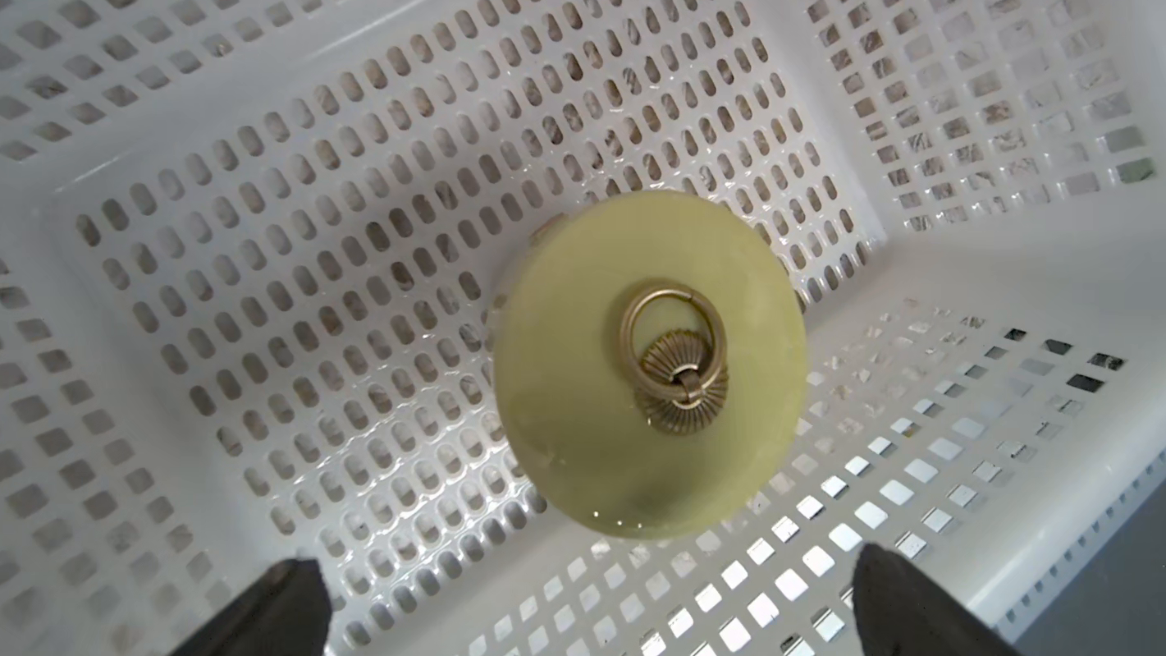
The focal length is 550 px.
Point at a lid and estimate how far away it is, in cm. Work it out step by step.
Pixel: (646, 443)
Edge pixels: (498, 400), (803, 330)
Span in pixels = sqrt((803 - 498)^2 + (400 - 330)^2) = 313 px
Physical span: about 7.7 cm
Depth = focal length * physical span / span in pixels = 550 * 7.7 / 313 = 13.5 cm
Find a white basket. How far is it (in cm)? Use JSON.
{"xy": [247, 29], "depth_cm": 16.8}
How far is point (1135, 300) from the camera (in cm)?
17.8
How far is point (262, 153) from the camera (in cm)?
19.1
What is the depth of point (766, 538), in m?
0.180
